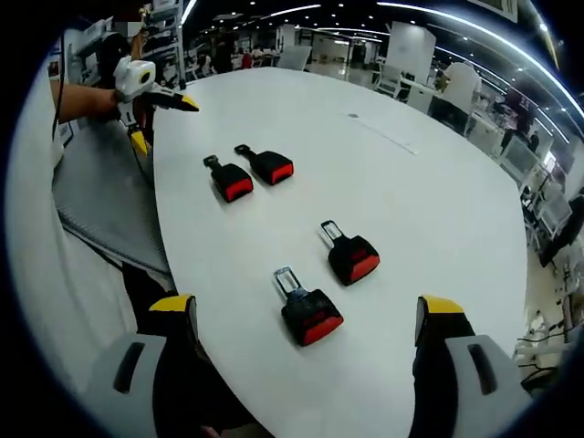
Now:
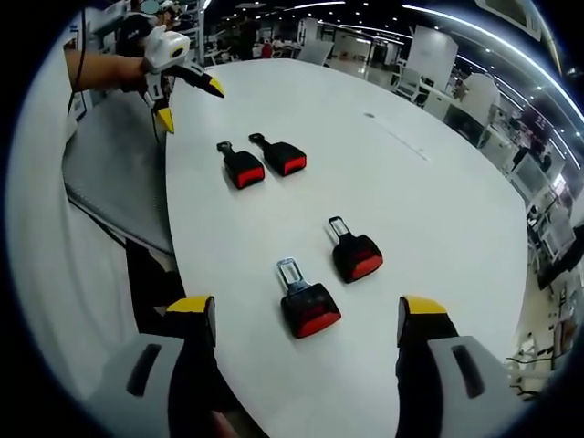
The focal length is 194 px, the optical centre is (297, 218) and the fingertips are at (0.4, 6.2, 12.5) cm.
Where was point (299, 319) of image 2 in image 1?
[302, 327]
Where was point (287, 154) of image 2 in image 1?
[274, 163]
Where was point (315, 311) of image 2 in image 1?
[316, 317]
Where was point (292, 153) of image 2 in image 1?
[278, 162]
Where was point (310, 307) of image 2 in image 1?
[311, 314]
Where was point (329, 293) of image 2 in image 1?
[329, 298]
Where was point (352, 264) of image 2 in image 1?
[349, 266]
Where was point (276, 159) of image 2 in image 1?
[263, 168]
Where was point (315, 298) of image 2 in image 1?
[315, 305]
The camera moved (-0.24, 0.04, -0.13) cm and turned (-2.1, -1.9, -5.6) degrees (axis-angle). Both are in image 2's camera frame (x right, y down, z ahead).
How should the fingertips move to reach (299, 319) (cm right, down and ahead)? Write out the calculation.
Same point in image 1: (302, 327)
Lens distortion: too large to triangulate
Estimated depth: about 16.6 cm
Right of the camera: about 0.3 cm
Down from the camera: about 9.6 cm
From the fingertips = (right, down, depth) - fingertips = (0.3, 9.6, 16.6) - (0.4, 6.2, 12.5) = (-0.1, 3.4, 4.1) cm
Is that point where the fingertips would close? no
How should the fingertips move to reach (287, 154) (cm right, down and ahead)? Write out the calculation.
Same point in image 1: (274, 163)
Lens distortion: small
Corrected for the turn = (274, 163) rotated by (2.1, 1.9, 5.6) degrees = (286, 154)
Shift in x = 286 - 287 = -1 px, too small to triangulate
Estimated depth: about 31.6 cm
Right of the camera: about -1.6 cm
Down from the camera: about -10.8 cm
From the fingertips = (right, down, depth) - fingertips = (-1.6, -10.8, 31.6) - (0.4, 6.2, 12.5) = (-2.0, -17.0, 19.1) cm
Is that point where the fingertips would close? no
